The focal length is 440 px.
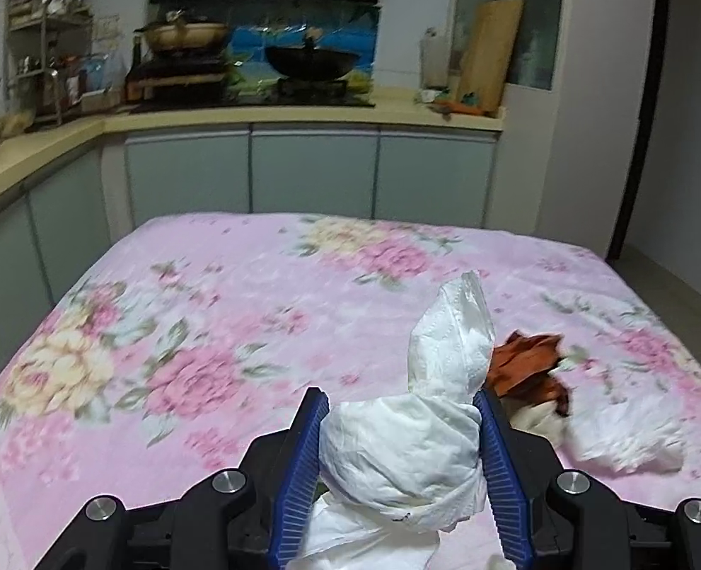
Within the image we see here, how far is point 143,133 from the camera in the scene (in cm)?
106.3

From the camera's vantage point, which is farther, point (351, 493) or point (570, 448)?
point (570, 448)

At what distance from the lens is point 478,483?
97 millimetres

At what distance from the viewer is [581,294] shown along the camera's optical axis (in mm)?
451

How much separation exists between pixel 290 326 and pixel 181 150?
0.932 metres

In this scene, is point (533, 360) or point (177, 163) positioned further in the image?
point (177, 163)

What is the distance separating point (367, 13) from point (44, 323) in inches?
63.86

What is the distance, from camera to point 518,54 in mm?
1118

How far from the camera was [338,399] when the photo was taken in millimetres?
302

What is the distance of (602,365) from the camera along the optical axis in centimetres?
33.4

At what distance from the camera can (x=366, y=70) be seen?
1.603 m

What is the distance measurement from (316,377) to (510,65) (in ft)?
4.047

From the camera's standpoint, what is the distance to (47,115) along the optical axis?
1.016 m

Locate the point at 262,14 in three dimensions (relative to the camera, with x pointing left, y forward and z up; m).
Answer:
(0.363, 1.417, 1.029)

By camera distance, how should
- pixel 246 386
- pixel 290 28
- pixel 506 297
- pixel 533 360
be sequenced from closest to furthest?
pixel 533 360, pixel 246 386, pixel 506 297, pixel 290 28

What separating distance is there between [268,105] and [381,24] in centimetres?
71.7

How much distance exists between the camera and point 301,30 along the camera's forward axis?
1.480 meters

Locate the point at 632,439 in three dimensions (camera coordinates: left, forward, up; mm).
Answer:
(-196, 245, -109)

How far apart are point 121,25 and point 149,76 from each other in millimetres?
489

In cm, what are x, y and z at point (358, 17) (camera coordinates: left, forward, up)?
(-0.6, 148.8, 105.2)

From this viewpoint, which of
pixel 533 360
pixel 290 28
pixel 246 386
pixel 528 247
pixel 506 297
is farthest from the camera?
pixel 290 28

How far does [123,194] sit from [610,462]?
127.6cm
